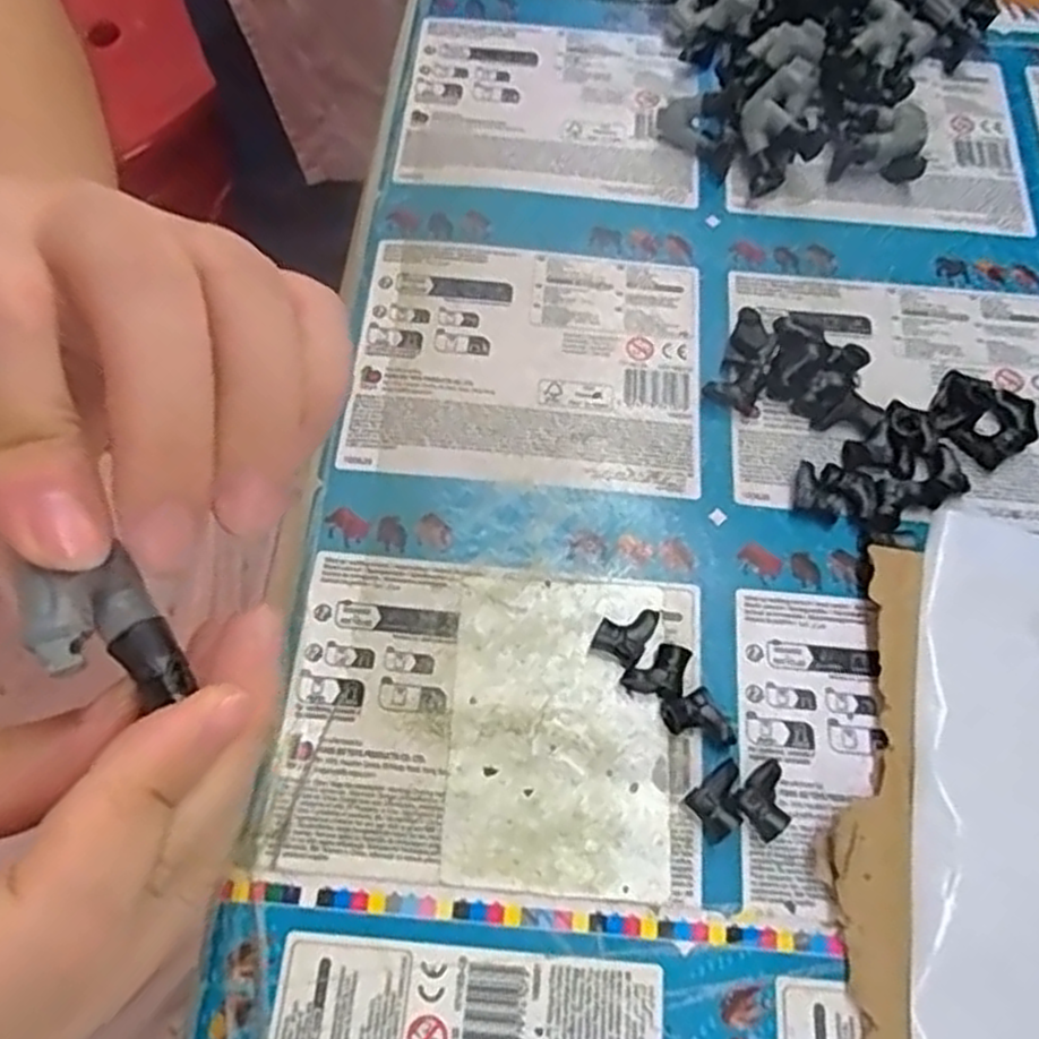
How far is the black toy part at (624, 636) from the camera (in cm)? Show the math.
Edge pixels: (653, 610), (623, 668)
True span ≈ 2.2 cm
Span in the image = sqrt((653 - 623)^2 + (668 - 610)^2) = 65 px
Focal length ≈ 850 px
Depth = focal length * true span / span in the image = 850 * 2.2 / 65 = 28.8 cm
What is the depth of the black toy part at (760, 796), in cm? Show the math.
Edge pixels: (747, 777), (789, 825)
True span ≈ 2.0 cm
Span in the image = sqrt((789 - 747)^2 + (825 - 777)^2) = 64 px
Depth = focal length * true span / span in the image = 850 * 2.0 / 64 = 26.6 cm
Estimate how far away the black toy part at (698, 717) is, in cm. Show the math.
Edge pixels: (662, 719), (728, 719)
True span ≈ 2.1 cm
Span in the image = 728 - 662 = 66 px
Depth = focal length * true span / span in the image = 850 * 2.1 / 66 = 27.0 cm
